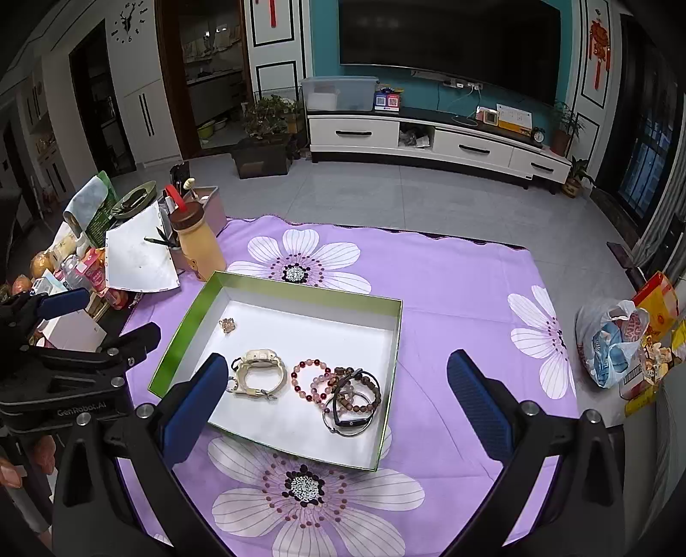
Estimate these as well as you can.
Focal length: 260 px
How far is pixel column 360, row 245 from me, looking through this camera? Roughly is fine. About 51 centimetres.
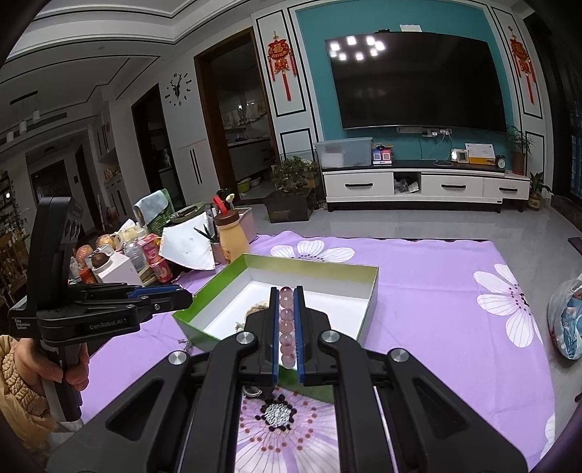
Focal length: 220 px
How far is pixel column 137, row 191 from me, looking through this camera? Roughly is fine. About 315 centimetres.
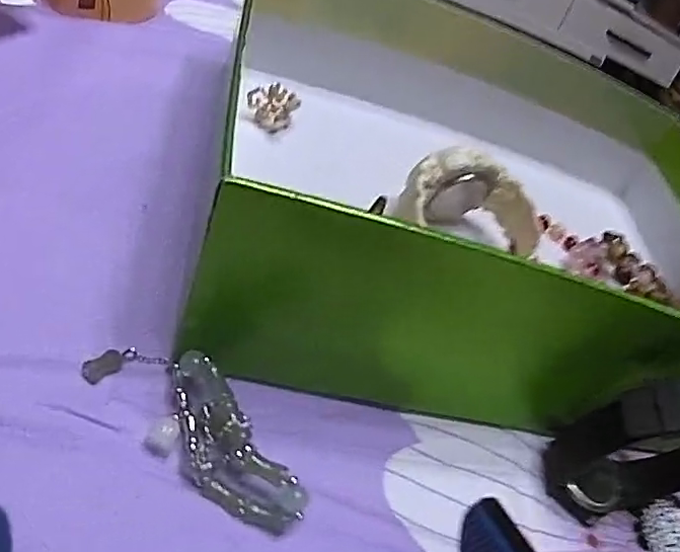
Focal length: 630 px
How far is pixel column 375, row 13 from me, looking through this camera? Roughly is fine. About 31 centimetres.
